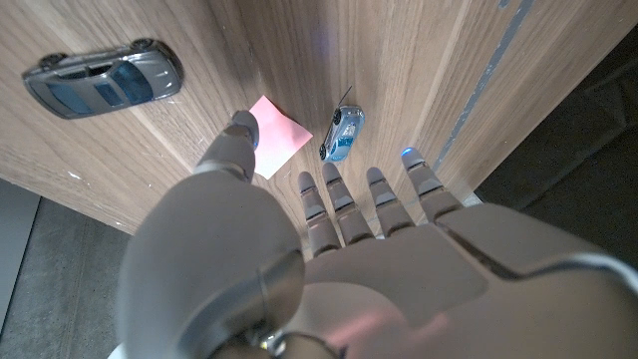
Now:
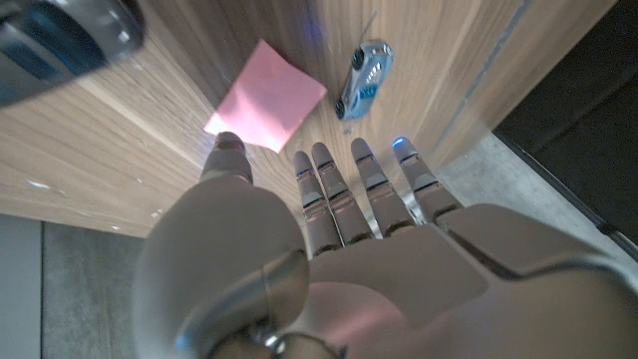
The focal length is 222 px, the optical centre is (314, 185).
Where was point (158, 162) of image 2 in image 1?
[168, 172]
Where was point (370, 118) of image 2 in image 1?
[351, 162]
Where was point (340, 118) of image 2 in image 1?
[322, 159]
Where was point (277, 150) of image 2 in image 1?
[267, 177]
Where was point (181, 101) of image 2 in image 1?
[197, 129]
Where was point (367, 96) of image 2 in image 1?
[344, 144]
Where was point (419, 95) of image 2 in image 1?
[394, 150]
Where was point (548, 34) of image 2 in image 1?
[505, 116]
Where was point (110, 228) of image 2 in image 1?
[113, 223]
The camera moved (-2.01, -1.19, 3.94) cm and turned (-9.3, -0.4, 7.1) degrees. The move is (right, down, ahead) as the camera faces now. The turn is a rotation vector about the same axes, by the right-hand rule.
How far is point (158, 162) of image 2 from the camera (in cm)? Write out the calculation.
Match in image 1: (168, 172)
Lens distortion: small
With the camera's turn undone = (168, 172) rotated by (9.3, 0.4, -7.1) degrees = (165, 154)
Shift in y = 154 - 162 = -8 px, too small to triangulate
Estimated depth ≈ 17.4 cm
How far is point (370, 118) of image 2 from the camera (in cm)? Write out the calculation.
Match in image 1: (351, 162)
Lens distortion: small
With the camera's turn undone = (351, 162) rotated by (9.3, 0.4, -7.1) degrees = (348, 120)
Shift in x = 348 - 370 = -22 px
Pixels from centre = 348 - 314 = 34 px
Depth = (focal length × move right - pixels from centre × move ahead) / shift = (222 × (-2.01) - 34 × 3.94) / (-22) = (-446.22 - 133.96) / (-22) = -580.18 / (-22) = 26.4 cm
